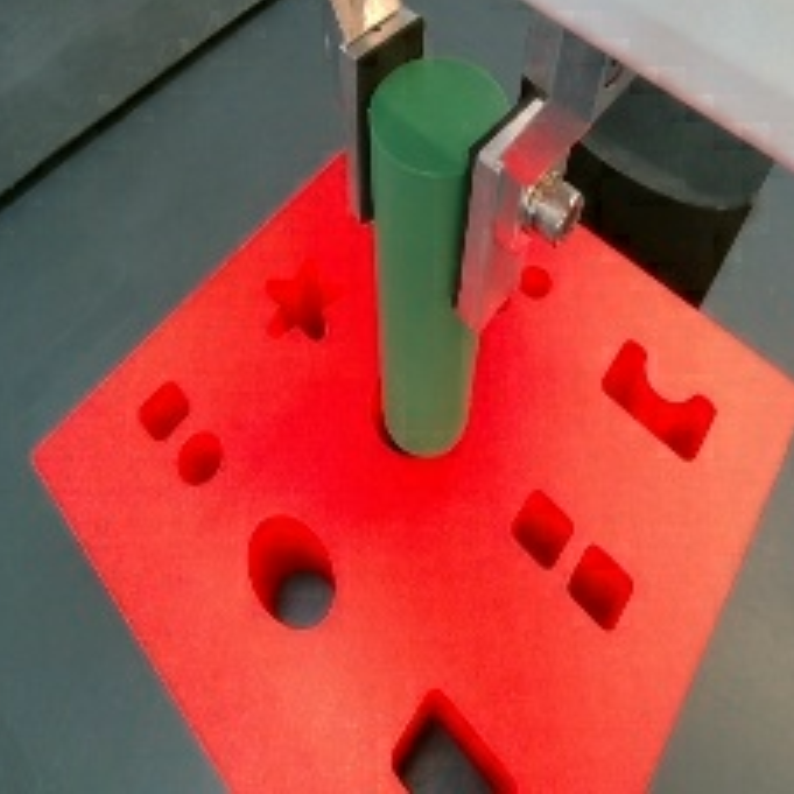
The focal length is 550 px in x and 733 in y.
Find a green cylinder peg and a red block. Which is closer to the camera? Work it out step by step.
Green cylinder peg: at (424, 120), depth ≈ 12.3 cm
Red block: at (550, 589), depth ≈ 19.3 cm
Compare the depths: 12.3 < 19.3
Answer: green cylinder peg
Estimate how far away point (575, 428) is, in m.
0.220
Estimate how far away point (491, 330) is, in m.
0.241
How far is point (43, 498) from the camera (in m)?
0.267
